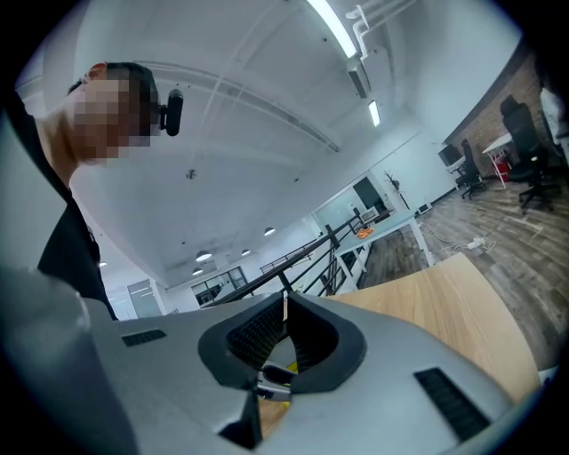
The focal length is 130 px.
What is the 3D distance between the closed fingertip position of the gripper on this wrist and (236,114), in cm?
280.8

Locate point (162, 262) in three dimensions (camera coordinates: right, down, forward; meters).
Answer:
(-5.472, 1.599, 4.625)

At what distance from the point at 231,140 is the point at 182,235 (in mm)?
3959

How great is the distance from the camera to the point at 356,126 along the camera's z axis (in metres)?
3.557

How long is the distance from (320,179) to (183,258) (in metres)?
7.409

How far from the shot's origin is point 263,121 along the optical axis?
2.273 meters

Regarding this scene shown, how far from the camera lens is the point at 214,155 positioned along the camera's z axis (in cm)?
245.6

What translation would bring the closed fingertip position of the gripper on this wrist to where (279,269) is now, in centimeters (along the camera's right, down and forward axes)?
(-5.4, 39.2, 124.2)

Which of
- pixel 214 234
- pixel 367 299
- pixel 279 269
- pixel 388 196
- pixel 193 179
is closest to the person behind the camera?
pixel 367 299

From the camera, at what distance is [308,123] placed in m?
2.682

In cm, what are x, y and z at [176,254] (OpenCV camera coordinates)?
(-492.6, 126.6, 503.8)

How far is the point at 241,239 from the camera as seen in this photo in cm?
666.9

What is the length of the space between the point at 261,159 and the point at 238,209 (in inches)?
93.46

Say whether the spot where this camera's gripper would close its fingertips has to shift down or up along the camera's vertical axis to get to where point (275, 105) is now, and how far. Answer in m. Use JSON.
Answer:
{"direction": "up", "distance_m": 2.182}

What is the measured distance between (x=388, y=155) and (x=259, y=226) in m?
6.284

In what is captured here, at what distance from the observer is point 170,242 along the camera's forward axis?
4077 mm

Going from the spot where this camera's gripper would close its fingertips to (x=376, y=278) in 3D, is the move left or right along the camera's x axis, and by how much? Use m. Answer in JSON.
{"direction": "right", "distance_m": 1.485}

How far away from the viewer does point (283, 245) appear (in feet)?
25.451

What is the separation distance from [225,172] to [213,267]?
571.7 cm

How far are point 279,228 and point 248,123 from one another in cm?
546.0

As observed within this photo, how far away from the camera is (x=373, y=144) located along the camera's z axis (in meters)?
3.674

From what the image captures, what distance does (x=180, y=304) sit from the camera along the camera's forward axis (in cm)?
524.1

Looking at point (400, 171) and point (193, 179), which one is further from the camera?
point (400, 171)

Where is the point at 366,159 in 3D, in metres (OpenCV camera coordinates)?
(2.834, -2.348, 3.993)

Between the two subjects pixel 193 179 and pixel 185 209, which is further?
pixel 185 209

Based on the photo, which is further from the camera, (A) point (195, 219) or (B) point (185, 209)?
(A) point (195, 219)

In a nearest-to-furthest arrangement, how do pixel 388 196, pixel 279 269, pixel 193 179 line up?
1. pixel 279 269
2. pixel 193 179
3. pixel 388 196
